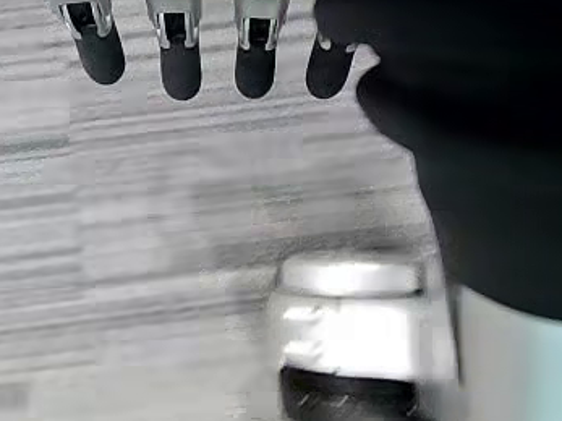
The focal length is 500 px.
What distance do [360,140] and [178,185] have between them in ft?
0.629

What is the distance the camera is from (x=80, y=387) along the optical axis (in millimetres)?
469

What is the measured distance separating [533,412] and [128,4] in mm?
501

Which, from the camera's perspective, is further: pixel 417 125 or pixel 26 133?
pixel 26 133

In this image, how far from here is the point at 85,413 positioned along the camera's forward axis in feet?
1.535

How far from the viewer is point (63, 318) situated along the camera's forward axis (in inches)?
18.63

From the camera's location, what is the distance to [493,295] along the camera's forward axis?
182 mm

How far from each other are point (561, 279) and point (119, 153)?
0.421m

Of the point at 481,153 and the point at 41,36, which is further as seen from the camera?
the point at 41,36

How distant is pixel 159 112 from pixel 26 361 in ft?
0.911

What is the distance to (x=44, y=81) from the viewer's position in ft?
1.621

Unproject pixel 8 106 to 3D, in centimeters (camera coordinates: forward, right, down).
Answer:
(48.6, -28.1, -10.8)

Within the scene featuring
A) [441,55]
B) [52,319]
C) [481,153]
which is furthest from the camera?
[52,319]

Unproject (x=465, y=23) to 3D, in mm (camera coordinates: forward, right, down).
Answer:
(93, 32, -33)

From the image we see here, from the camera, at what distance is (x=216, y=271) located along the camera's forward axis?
0.497m

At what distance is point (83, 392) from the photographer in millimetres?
469

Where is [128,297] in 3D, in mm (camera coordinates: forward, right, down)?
(483, -149, 85)

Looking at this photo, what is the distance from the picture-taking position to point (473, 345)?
0.653ft

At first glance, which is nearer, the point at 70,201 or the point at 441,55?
the point at 441,55

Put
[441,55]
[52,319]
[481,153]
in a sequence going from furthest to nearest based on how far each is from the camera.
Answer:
[52,319] → [481,153] → [441,55]

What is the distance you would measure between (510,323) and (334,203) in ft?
1.125

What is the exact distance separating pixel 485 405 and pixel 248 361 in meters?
0.314

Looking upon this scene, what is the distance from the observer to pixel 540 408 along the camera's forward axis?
0.632 ft
